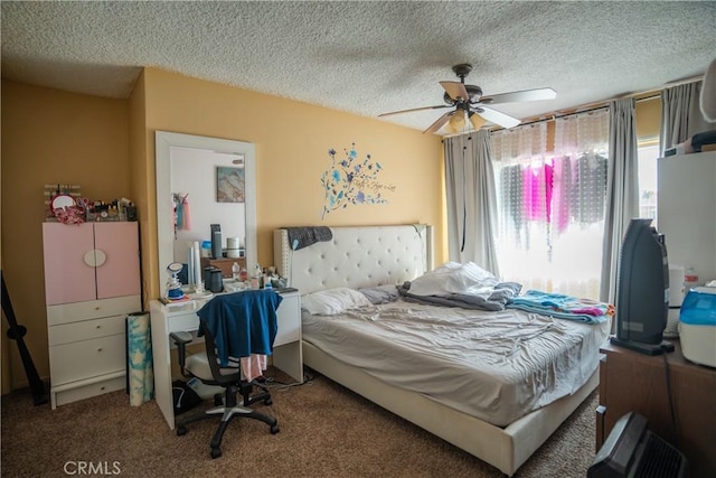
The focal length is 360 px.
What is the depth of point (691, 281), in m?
1.656
